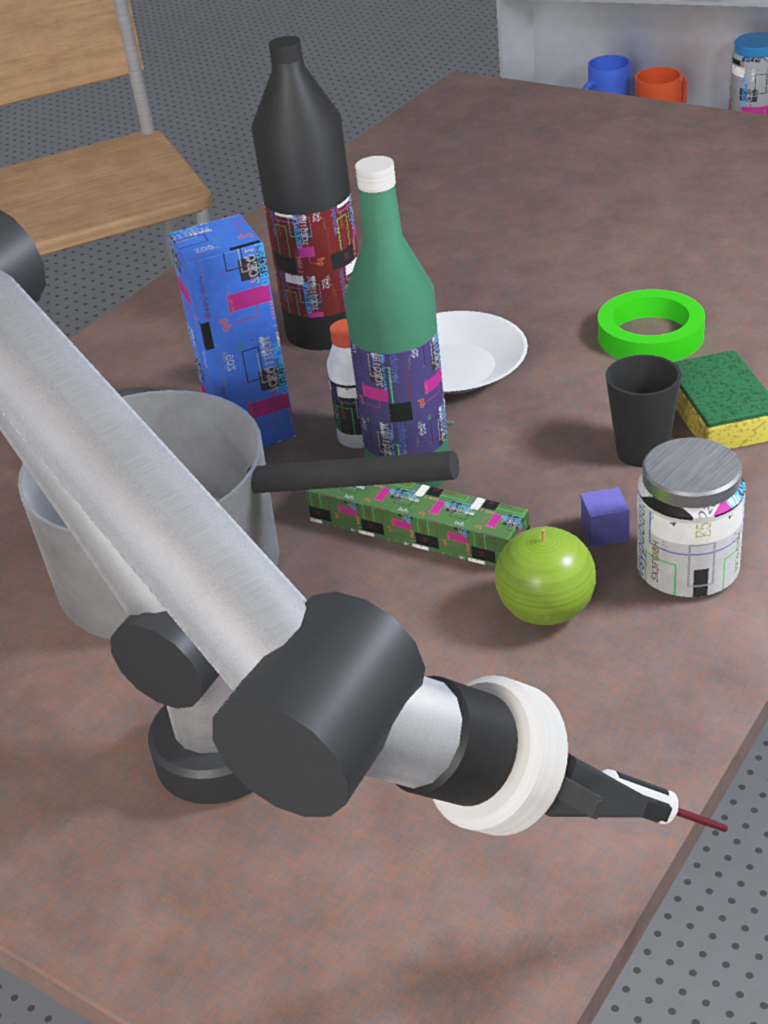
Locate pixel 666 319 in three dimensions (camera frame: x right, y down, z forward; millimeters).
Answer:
(292, -199, 1448)

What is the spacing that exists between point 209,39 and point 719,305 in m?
3.855

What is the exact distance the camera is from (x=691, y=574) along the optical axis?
109.3 centimetres

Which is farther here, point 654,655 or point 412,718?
point 654,655

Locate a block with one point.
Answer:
(605, 517)

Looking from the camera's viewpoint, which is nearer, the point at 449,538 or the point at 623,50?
the point at 449,538

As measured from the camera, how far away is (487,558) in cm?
116.5

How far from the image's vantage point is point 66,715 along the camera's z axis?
1083mm

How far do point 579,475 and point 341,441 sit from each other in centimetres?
23.0

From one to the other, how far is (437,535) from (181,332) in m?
0.490

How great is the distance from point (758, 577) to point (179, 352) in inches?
26.56

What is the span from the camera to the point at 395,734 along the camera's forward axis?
2.183 ft

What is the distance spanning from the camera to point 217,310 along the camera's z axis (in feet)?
4.066

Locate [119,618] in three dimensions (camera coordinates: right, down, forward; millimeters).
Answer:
(-212, 85, 1125)

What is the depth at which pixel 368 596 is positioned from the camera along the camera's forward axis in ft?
3.792

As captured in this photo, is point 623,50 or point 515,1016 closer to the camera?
point 515,1016

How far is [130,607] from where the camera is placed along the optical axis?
920 millimetres

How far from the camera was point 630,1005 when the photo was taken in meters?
1.824
